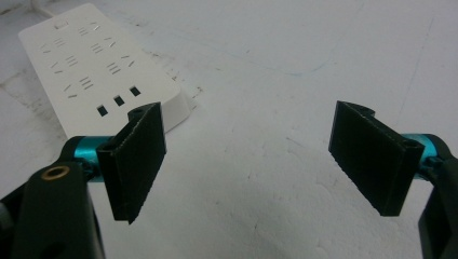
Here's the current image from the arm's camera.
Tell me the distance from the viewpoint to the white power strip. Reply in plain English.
I'd say 20.2 cm.

